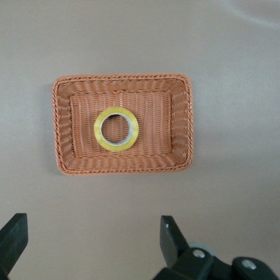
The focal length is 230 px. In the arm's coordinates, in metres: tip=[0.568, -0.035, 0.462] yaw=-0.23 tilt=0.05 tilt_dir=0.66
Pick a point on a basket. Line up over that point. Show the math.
Basket: pixel (121, 77)
Going straight down, the gripper lands at: (100, 156)
Error right in the picture ≈ 0.057 m
Error up in the picture ≈ 0.199 m
Picture right, in the arm's axes = (cos(yaw), sin(yaw)) = (cos(-0.23), sin(-0.23)) = (0.974, -0.228)
Picture up, in the arm's axes = (-sin(yaw), cos(yaw)) = (0.228, 0.974)
Move = error right · picture right + error up · picture up = 0.057 · (0.974, -0.228) + 0.199 · (0.228, 0.974) = (0.101, 0.181) m
Goal = tip + move = (0.568, -0.035) + (0.101, 0.181) = (0.669, 0.146) m
Distance to move = √(0.101² + 0.181²) = 0.207 m
Lined up before moving (within 0.02 m)? 0.207 ≥ 0.02, so no
